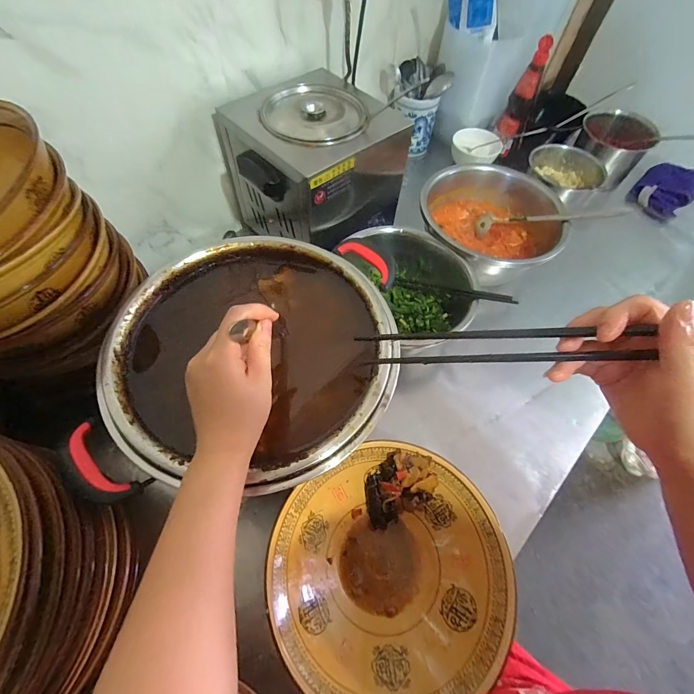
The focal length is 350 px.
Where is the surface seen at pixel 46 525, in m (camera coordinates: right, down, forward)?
(-0.239, 0.142, 0.278)

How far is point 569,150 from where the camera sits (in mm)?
725

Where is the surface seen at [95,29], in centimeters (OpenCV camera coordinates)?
(-27.7, -34.9, 38.4)

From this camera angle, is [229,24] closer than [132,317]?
No

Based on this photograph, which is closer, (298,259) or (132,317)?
(132,317)

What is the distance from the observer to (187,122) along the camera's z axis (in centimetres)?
50.7

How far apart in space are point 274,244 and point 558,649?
1296 mm

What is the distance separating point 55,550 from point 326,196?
47.4 centimetres

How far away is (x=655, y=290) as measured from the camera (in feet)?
2.162

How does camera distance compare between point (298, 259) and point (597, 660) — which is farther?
point (597, 660)

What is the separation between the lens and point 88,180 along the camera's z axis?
457 millimetres

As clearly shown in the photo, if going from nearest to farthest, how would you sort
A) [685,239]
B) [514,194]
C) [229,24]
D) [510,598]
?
[510,598] → [229,24] → [514,194] → [685,239]

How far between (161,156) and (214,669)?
58.8 centimetres

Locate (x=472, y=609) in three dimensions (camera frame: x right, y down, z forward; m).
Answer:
(0.129, 0.268, 0.357)

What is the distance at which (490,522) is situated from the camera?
378 millimetres

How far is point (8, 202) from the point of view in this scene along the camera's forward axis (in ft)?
0.898

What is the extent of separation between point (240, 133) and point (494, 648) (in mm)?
676

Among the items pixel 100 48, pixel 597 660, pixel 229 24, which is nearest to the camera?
pixel 100 48

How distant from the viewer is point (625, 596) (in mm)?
978

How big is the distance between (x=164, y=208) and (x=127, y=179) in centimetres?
7.4

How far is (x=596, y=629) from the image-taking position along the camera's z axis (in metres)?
0.974

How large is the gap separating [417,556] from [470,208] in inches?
23.88

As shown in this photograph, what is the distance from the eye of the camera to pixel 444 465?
406mm
